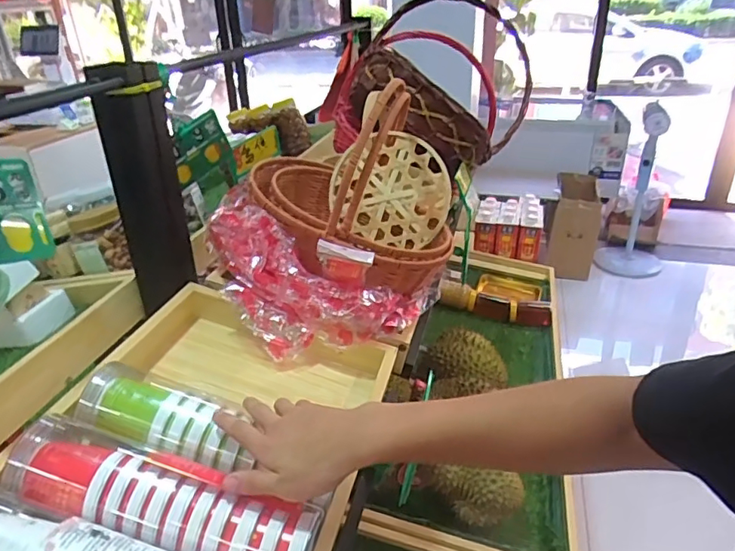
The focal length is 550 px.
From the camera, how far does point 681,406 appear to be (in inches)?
15.72

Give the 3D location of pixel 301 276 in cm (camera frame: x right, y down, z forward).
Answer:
(-9.0, 0.2, 74.5)

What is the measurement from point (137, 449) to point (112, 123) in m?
0.412

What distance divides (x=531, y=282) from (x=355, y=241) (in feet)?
3.863

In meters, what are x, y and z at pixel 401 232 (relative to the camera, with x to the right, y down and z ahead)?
(0.057, -0.074, 0.935)

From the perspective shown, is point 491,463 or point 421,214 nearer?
point 491,463

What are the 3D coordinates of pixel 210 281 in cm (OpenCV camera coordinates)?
(-23.8, 0.9, 82.7)

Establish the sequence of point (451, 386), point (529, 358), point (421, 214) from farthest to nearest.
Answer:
point (529, 358), point (451, 386), point (421, 214)

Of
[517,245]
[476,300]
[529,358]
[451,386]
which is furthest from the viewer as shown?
[517,245]

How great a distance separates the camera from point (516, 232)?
1890mm

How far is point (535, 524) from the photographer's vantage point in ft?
3.292

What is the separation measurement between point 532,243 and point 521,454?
1546 mm

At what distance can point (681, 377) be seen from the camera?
40.7cm

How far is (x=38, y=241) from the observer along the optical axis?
0.551 m

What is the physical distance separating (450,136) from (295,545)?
2.872 feet

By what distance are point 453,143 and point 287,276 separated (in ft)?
1.855

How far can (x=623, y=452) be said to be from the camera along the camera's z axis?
0.446m

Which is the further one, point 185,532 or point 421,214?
point 421,214

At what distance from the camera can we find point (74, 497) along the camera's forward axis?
1.604 ft

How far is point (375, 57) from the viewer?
1.196m

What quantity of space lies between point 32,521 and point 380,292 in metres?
0.467

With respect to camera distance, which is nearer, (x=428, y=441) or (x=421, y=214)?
(x=428, y=441)

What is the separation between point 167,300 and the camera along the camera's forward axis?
79.8 centimetres
